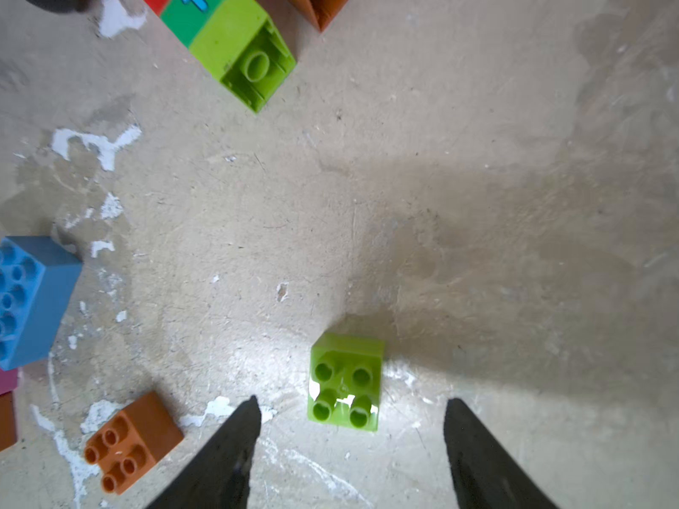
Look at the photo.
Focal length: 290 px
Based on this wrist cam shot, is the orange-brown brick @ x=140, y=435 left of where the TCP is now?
Yep
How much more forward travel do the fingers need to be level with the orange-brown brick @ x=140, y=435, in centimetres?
Ignoring sideways offset, the orange-brown brick @ x=140, y=435 is ahead of the fingertips along the approach axis by 2.9 cm.
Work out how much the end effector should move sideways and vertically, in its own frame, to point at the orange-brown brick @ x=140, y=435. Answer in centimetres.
The in-plane displacement from the gripper axis to the orange-brown brick @ x=140, y=435 amounts to 10.8 cm left and 5.6 cm down.
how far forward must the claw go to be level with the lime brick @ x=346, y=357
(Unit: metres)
For the fingertips to be even with the lime brick @ x=346, y=357, the arm must advance 0.029 m.
